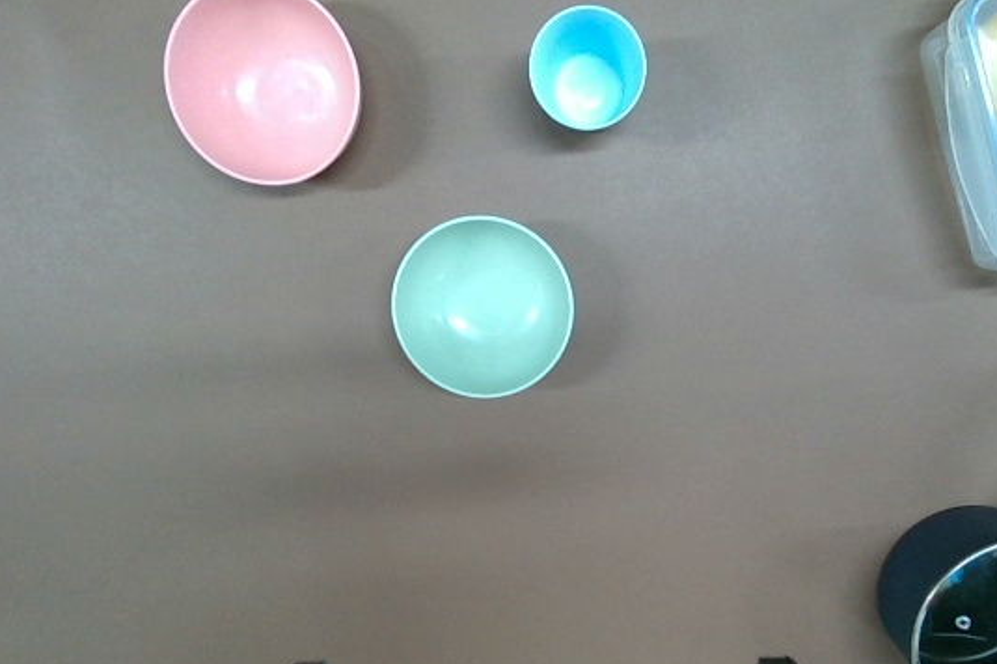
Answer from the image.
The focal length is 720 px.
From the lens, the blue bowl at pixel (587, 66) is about 544 mm away.
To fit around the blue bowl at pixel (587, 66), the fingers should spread 83 mm.
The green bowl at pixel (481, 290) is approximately 137 mm in width.
